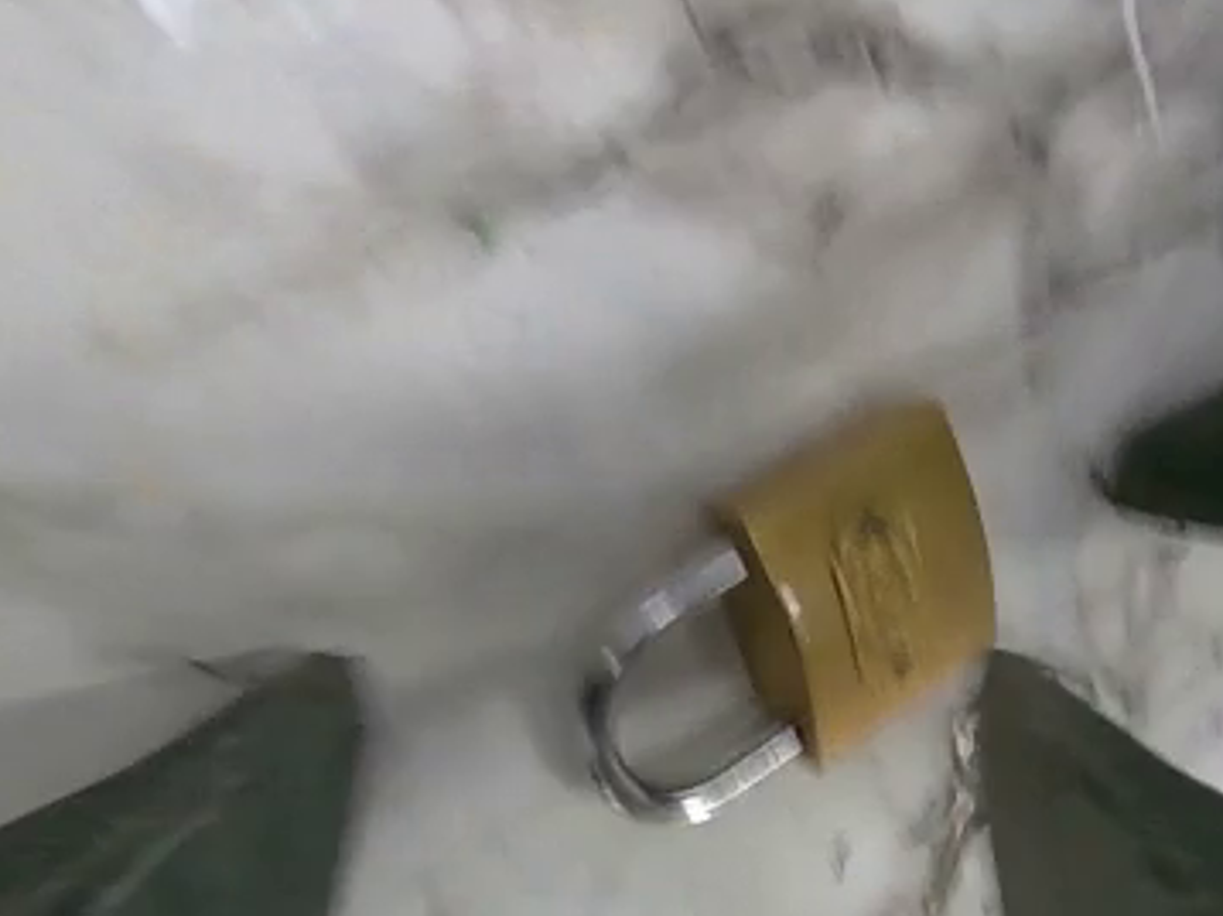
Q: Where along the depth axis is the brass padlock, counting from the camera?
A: Roughly 0.172 m.
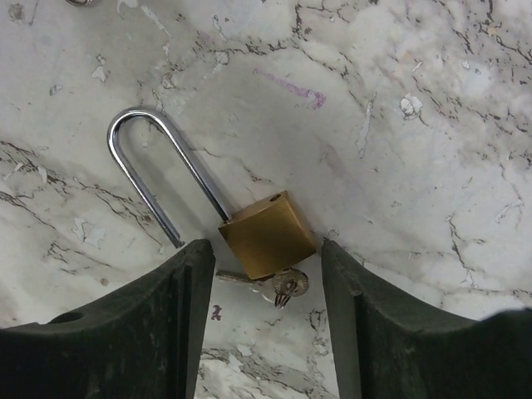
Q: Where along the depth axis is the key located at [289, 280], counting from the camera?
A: Roughly 0.154 m.
